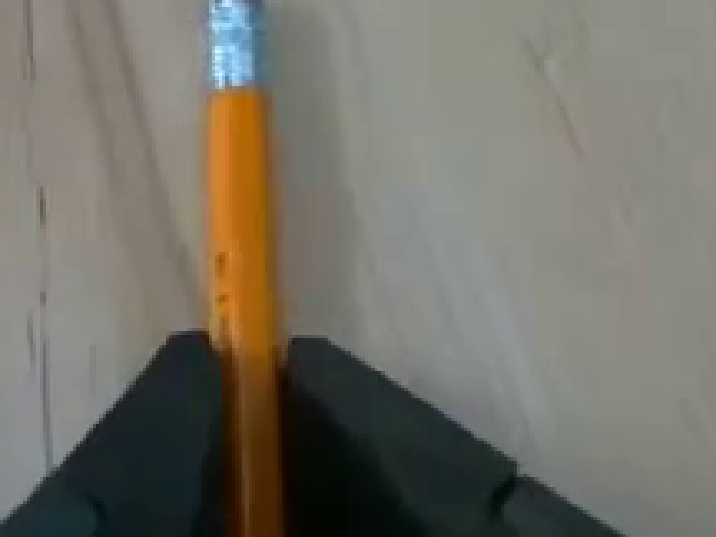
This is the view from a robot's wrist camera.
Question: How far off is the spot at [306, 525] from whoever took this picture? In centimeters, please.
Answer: 9.2 centimeters

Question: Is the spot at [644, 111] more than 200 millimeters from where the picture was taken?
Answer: Nope

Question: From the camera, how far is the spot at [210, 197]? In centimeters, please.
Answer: 9.8 centimeters

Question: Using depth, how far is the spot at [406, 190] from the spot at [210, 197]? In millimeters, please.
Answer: 19 millimeters

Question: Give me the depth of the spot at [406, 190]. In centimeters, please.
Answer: 10.4 centimeters

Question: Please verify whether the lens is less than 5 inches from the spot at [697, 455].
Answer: Yep

